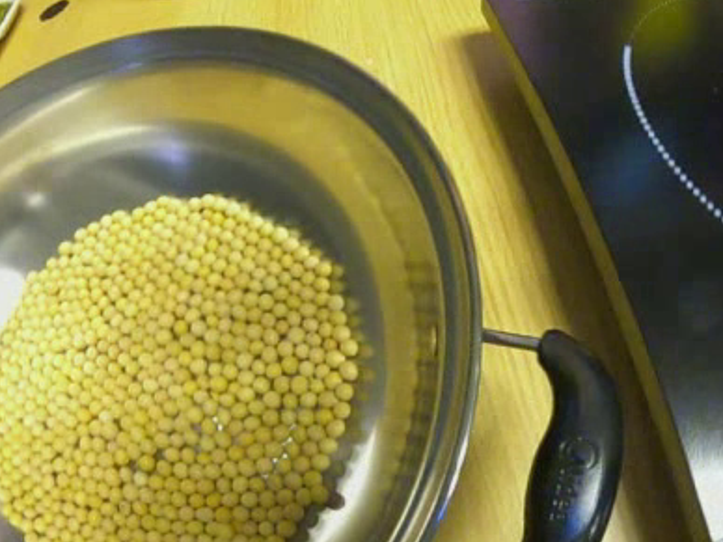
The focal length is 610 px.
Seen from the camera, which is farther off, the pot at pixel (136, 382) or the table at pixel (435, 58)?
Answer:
the table
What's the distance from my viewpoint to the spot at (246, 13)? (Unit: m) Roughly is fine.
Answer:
Depth: 0.36 metres.
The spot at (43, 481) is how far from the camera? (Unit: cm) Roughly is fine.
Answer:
Looks like 21 centimetres.
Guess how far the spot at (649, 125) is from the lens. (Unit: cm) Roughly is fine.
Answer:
About 19 centimetres.
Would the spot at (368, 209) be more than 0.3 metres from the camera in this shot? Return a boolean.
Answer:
False
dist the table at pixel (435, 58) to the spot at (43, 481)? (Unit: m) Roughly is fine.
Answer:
I'd say 0.30 metres.
